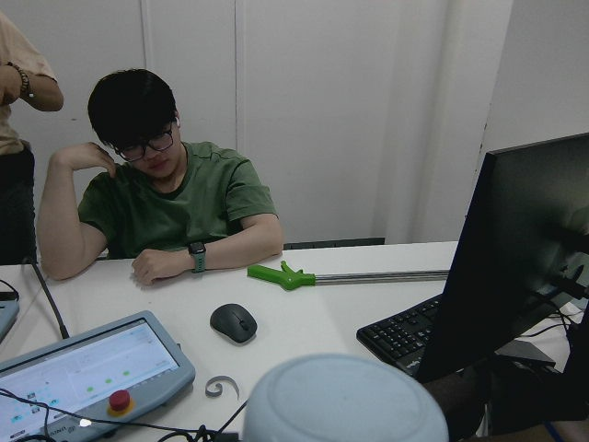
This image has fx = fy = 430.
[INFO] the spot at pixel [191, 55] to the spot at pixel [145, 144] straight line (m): 1.2
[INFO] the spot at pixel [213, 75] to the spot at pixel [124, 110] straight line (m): 1.3
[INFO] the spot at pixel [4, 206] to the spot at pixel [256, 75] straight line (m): 1.3
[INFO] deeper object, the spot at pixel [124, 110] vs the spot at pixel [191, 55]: spot at pixel [191, 55]
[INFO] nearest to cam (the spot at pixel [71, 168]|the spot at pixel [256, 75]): spot at pixel [71, 168]
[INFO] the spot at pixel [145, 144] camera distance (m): 1.0
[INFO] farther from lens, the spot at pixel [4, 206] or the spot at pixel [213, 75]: spot at pixel [213, 75]
